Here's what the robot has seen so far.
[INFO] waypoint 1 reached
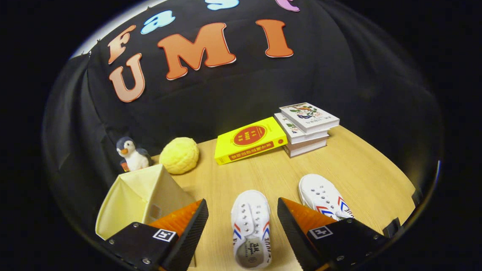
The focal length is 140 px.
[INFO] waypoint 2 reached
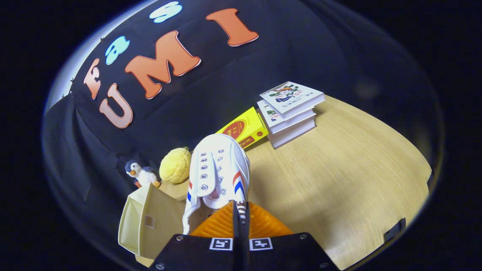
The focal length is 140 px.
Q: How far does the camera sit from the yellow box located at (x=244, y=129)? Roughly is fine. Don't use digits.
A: Forty-seven centimetres.
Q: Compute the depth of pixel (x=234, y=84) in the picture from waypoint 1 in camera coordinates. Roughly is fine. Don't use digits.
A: Sixty-five centimetres.
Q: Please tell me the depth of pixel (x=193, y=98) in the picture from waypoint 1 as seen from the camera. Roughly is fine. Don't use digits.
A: Sixty-seven centimetres.
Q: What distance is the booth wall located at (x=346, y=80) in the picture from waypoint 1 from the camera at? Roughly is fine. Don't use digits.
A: Sixty-three centimetres.
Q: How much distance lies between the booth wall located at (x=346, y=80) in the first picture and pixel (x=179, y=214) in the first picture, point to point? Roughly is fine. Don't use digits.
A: One hundred three centimetres.
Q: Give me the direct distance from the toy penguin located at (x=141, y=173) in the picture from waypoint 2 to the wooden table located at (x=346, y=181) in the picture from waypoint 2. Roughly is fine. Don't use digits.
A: Eighty-two centimetres.
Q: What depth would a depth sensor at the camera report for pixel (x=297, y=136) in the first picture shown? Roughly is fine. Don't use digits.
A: Forty-three centimetres.
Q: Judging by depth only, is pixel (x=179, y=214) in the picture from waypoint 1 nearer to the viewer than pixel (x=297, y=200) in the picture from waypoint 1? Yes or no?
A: Yes.
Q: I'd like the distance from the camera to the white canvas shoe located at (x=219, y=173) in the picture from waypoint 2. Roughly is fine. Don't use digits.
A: Fifteen centimetres.
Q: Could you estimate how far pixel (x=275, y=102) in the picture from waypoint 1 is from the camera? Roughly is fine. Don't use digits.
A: Seventy-one centimetres.
